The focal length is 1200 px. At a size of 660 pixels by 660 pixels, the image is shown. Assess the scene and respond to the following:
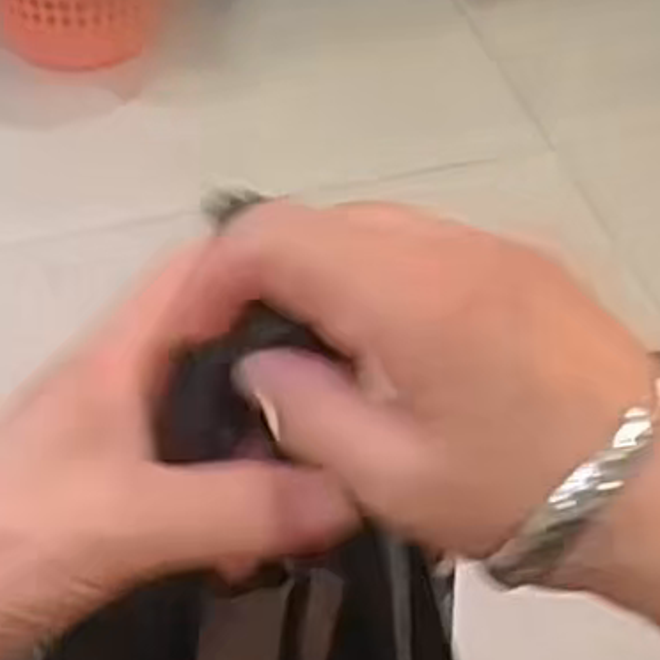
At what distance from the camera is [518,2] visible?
1916 mm

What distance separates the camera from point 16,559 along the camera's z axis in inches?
10.48

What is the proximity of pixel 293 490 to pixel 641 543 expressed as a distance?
8.1cm

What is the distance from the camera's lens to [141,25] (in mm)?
1543

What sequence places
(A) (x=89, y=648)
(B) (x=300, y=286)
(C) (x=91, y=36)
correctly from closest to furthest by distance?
(B) (x=300, y=286) → (A) (x=89, y=648) → (C) (x=91, y=36)

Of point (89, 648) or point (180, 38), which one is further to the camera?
point (180, 38)

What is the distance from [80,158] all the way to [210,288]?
1.359m

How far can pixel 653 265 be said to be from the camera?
2061 millimetres

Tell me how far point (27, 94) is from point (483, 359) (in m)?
1.396

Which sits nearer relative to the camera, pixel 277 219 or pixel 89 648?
pixel 277 219

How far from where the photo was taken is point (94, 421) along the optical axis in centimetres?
28.7

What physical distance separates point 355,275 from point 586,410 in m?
0.054

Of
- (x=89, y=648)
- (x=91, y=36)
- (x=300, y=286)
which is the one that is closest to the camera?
(x=300, y=286)

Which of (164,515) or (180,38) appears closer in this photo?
(164,515)

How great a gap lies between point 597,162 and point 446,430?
185.6 centimetres

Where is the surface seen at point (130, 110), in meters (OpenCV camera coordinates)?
(-0.263, -0.289, 1.574)

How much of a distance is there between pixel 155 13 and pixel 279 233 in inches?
53.26

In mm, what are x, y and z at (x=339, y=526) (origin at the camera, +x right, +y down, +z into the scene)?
(2, 46, 286)

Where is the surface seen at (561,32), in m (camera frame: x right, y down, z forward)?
(0.380, -0.488, 1.954)

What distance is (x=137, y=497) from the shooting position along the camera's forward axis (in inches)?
10.74

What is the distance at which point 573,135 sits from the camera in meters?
2.018

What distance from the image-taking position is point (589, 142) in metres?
2.025

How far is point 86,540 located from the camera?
0.883ft
